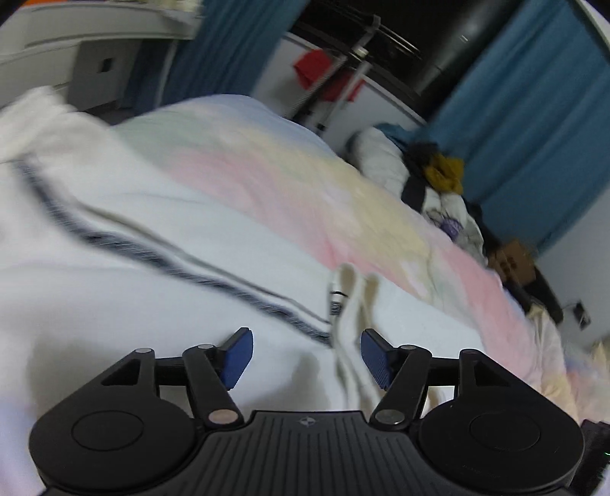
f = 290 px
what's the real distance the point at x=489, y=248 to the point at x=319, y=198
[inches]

Approximately 70.7 in.

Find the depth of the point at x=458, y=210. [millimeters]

Approximately 1230 mm.

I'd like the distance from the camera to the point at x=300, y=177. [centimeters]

Approximately 48.4 cm.

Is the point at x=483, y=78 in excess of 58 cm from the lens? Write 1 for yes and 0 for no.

1

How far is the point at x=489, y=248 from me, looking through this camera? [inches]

Approximately 69.1 in.

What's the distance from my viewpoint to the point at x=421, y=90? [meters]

Approximately 1.563 m.

